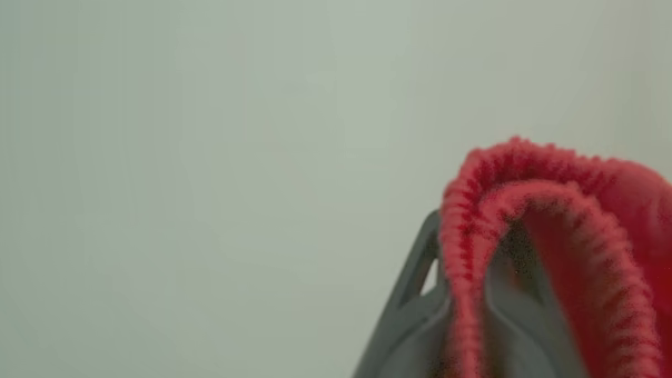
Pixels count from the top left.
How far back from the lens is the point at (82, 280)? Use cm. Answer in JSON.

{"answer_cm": 42.1}

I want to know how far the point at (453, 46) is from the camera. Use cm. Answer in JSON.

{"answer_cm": 48.7}

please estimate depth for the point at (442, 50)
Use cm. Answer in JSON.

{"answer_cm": 48.6}

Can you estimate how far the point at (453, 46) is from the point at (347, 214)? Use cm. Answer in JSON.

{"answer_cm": 18.1}

